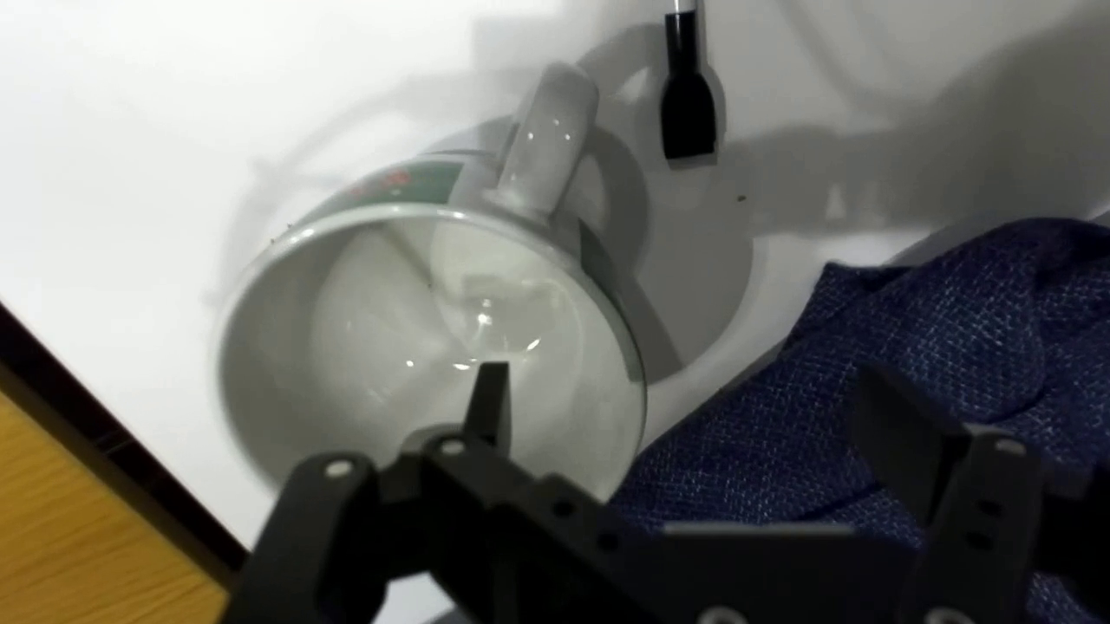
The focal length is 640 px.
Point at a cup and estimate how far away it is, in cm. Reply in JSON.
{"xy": [426, 280], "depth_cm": 22.0}
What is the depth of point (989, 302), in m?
0.218
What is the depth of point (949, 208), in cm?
23.6
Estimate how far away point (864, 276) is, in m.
0.247
